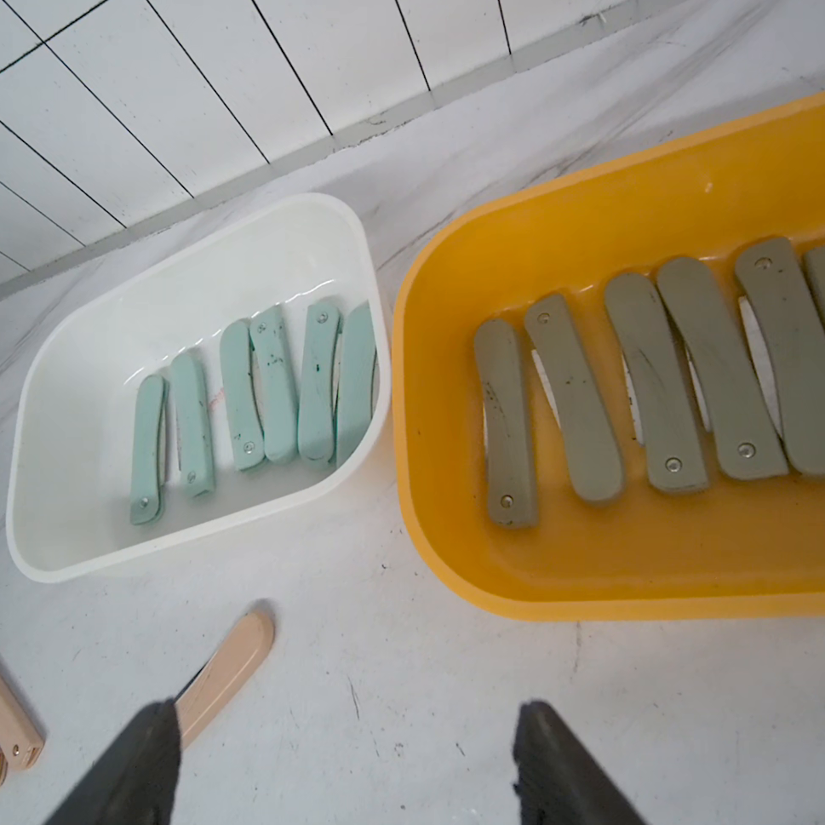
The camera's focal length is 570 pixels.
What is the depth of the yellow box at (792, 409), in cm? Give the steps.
Real size ≈ 17.1 cm
Endpoints: (784, 106), (798, 613)
Size in the image = √((798 − 784)² + (613 − 106)²) = 507 px
Depth = focal length × real size / size in the image = 570 × 17.1 / 507 = 19.2 cm
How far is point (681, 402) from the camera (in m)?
0.239
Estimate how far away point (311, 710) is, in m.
0.280
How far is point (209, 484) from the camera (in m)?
0.344
